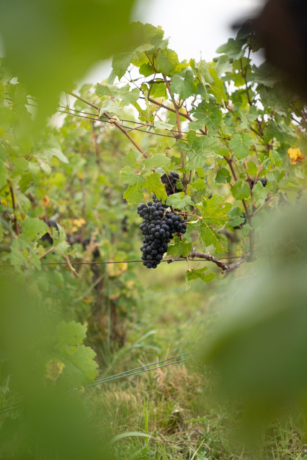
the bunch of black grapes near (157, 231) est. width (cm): 9.0
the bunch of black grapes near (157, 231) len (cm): 13.3
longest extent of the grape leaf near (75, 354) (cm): 13.9
